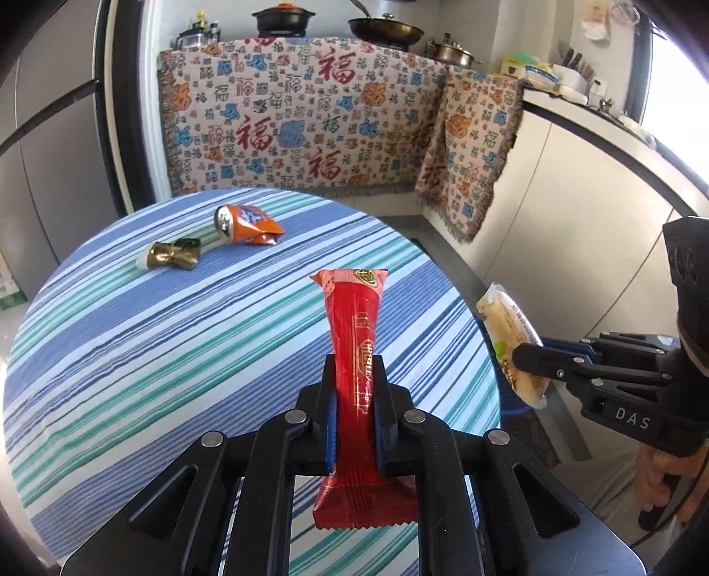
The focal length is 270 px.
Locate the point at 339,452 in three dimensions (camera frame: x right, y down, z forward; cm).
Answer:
(-0.4, 5.1, 8.0)

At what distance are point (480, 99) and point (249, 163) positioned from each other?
2.710 ft

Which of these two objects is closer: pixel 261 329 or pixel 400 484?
pixel 400 484

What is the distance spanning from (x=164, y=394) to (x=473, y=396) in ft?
1.03

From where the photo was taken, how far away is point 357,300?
4.36 inches

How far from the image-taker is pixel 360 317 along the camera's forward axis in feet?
0.35

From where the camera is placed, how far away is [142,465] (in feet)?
0.51

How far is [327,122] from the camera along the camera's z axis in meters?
0.78

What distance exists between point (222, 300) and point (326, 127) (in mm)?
757

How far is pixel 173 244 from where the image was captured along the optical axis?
321 mm

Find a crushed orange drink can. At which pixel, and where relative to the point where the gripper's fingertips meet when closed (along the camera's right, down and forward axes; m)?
(246,224), offset (-0.139, -0.132, 0.209)

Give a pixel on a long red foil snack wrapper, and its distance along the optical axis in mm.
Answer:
[355, 355], 99 mm

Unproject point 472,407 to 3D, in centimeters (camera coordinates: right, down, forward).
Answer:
(12.3, 11.3, 24.4)

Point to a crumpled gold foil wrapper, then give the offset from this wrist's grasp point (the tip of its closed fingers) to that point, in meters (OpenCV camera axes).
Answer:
(171, 257), offset (-0.243, -0.088, 0.182)

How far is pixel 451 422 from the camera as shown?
0.23 metres

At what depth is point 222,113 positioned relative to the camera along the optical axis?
63.6 centimetres

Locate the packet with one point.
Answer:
(510, 337)

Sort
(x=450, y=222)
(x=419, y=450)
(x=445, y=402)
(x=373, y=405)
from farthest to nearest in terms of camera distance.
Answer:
(x=450, y=222)
(x=445, y=402)
(x=373, y=405)
(x=419, y=450)

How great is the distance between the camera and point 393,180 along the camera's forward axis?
1037 millimetres

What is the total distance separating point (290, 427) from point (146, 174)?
968 millimetres

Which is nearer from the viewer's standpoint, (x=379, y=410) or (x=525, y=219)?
(x=379, y=410)
